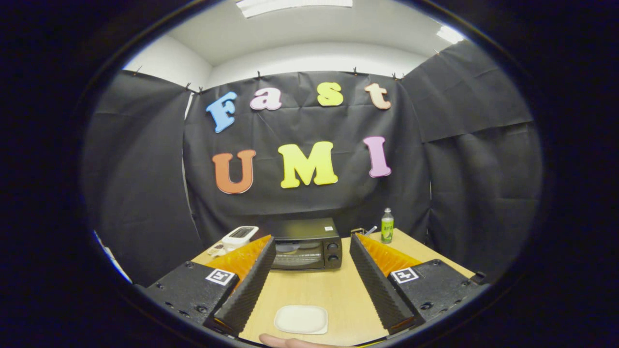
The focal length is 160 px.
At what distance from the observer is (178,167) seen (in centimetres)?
80.9

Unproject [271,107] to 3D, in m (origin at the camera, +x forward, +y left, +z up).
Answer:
(0.999, 0.300, 0.602)

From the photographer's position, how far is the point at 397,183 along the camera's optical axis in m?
0.977

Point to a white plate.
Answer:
[301,319]

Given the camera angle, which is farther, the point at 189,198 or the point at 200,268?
the point at 189,198

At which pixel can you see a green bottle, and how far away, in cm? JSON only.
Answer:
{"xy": [387, 225], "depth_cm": 66.5}

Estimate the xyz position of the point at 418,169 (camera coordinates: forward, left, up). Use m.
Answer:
(0.964, -0.767, 0.093)

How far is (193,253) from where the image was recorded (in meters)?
0.765

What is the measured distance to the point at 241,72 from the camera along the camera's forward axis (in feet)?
3.393

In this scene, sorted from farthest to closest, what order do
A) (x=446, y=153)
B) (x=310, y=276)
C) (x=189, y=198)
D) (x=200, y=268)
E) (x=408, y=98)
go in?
1. (x=408, y=98)
2. (x=189, y=198)
3. (x=446, y=153)
4. (x=310, y=276)
5. (x=200, y=268)

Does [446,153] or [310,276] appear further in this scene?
[446,153]

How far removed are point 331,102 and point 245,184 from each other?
88.5 centimetres

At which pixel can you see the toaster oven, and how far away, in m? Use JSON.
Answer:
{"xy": [306, 249], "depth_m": 0.504}

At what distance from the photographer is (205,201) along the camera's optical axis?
892 millimetres

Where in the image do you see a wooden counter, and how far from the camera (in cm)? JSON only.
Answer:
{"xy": [338, 290], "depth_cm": 39.7}

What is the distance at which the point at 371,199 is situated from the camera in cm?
96.3

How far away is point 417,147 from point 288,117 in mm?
966

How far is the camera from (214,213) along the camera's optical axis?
0.892m

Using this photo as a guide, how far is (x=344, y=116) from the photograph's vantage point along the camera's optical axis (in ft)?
3.334

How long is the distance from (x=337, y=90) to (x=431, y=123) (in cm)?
77.3

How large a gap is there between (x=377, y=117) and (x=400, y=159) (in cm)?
39.1
